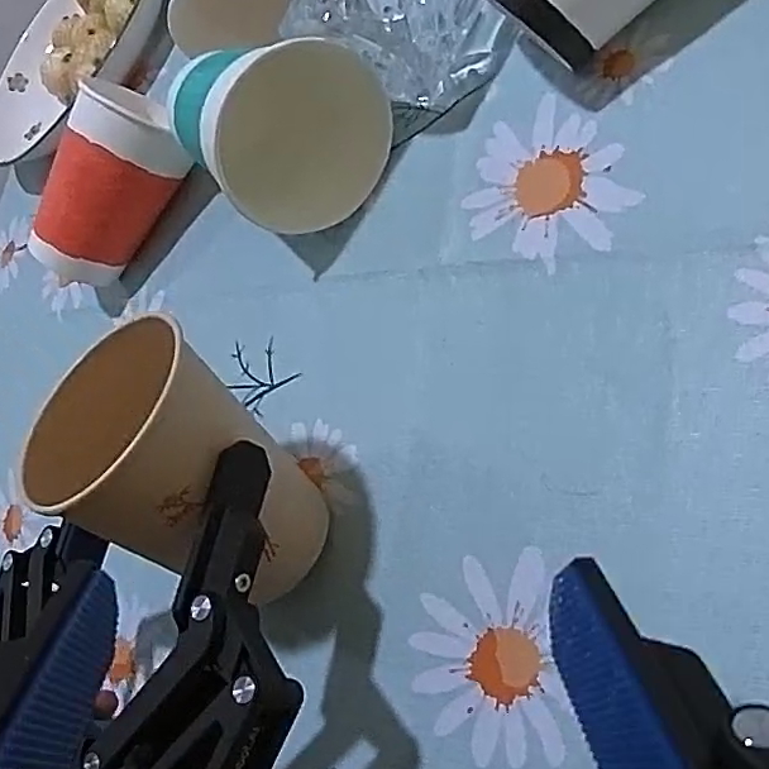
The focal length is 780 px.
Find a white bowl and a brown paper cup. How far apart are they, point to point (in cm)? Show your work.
White bowl: pixel (23, 115), depth: about 56.2 cm
Brown paper cup: pixel (143, 463), depth: about 20.5 cm
Offset across the image: about 30.5 cm
Depth offset = 56.2 - 20.5 = 35.7 cm
Straight-line distance = sqrt(offset across the image^2 + depth offset^2) = sqrt(30.5^2 + 35.7^2) = 47.0 cm
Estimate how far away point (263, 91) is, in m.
0.265
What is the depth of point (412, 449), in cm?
25.8
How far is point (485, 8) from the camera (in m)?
0.266
